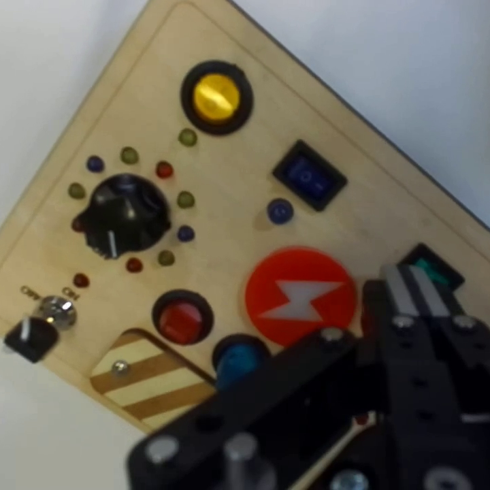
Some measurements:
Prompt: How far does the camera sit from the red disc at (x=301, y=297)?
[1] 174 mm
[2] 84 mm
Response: 1

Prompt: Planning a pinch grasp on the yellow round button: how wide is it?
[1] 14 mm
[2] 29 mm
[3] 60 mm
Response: 1

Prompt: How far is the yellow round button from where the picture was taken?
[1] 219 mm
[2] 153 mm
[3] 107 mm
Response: 2

